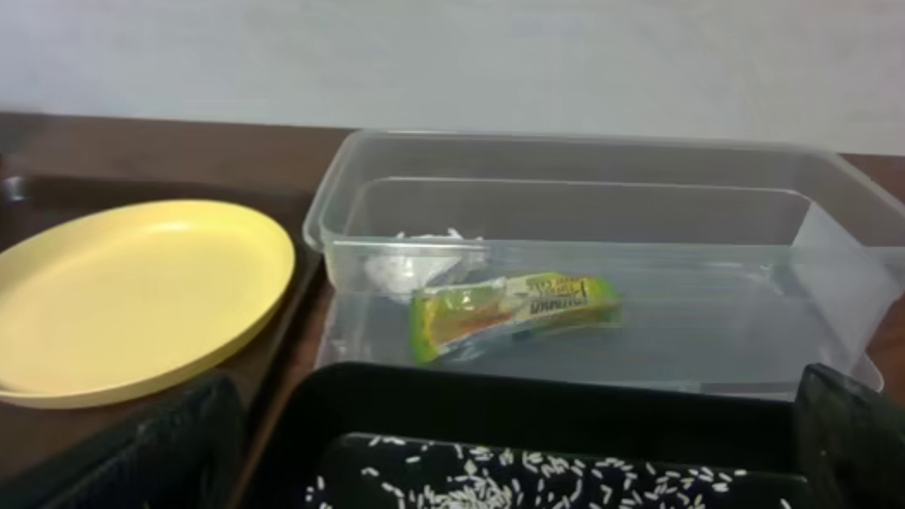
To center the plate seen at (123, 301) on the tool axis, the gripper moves 9.5 inches to the left and 4.9 inches down.
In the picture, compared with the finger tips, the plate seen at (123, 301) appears higher.
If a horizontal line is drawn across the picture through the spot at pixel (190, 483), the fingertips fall above it.
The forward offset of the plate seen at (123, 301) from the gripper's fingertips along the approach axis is 8.7 inches.
